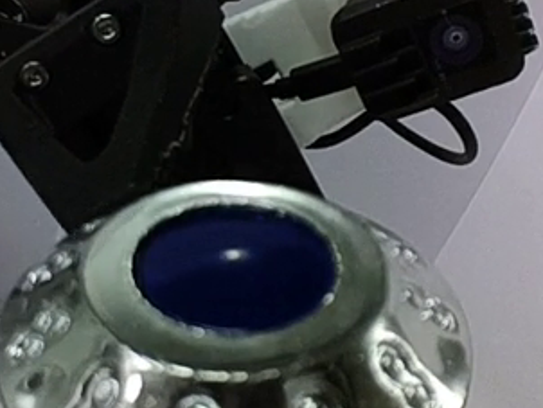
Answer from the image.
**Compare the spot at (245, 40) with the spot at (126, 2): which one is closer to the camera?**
It looks like the spot at (126, 2) is nearer.

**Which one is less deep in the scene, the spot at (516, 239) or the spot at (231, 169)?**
The spot at (231, 169) is closer.

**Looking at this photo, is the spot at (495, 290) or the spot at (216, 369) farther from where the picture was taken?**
The spot at (495, 290) is more distant.

